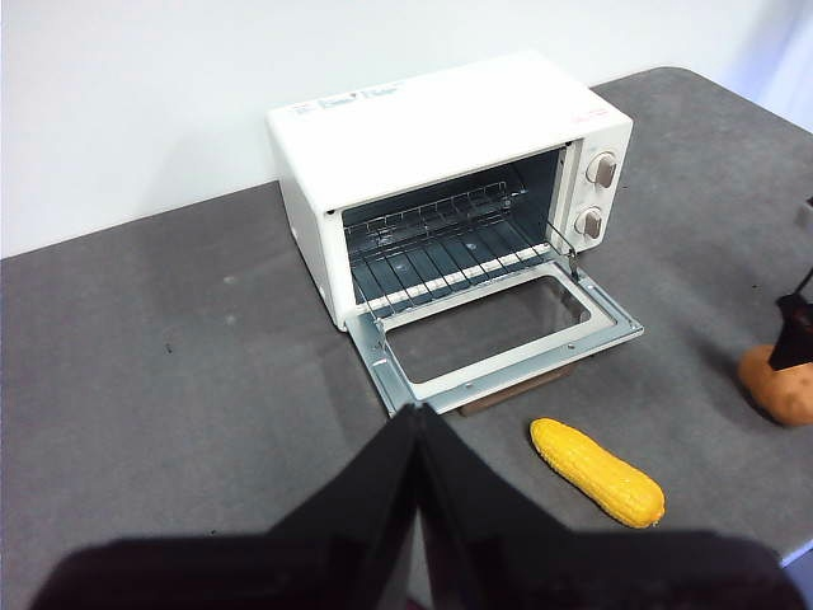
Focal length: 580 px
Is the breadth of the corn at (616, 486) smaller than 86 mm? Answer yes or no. Yes.
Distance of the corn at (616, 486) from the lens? 509 mm.
